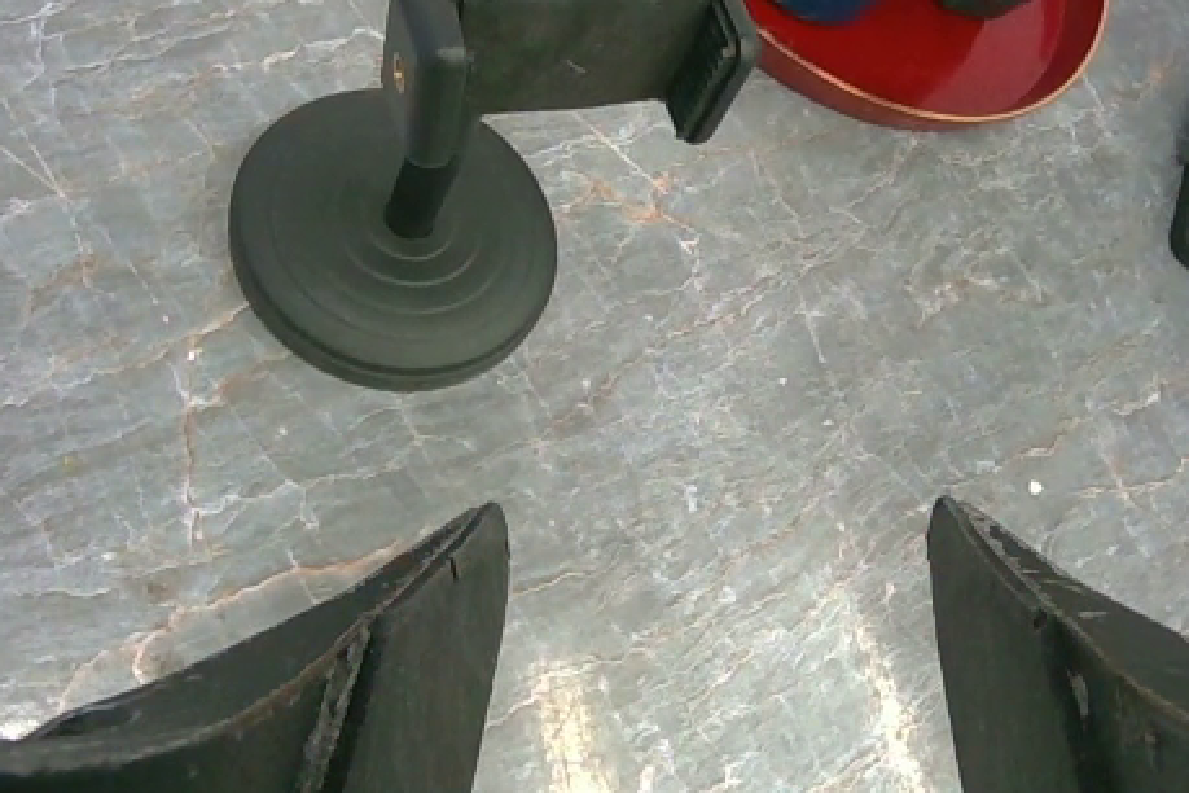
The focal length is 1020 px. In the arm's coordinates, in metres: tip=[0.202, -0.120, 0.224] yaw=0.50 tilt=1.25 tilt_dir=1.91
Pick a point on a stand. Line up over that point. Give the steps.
Stand: at (353, 278)
Spot straight below the gripper: (447, 653)
Error right in the image ≈ -0.045 m
Error up in the image ≈ 0.119 m
Image right, in the arm's axes = (cos(yaw), sin(yaw)) = (cos(0.50), sin(0.50)) = (0.878, 0.479)
Image up, in the arm's axes = (-sin(yaw), cos(yaw)) = (-0.479, 0.878)
Move = error right · image right + error up · image up = -0.045 · (0.878, 0.479) + 0.119 · (-0.479, 0.878) = (-0.097, 0.083) m
Goal = tip + move = (0.202, -0.120) + (-0.097, 0.083) = (0.105, -0.037) m
Distance to move = √((-0.097)² + 0.083²) = 0.128 m
Lined up before moving (within 0.02 m)? 0.128 ≥ 0.02, so no
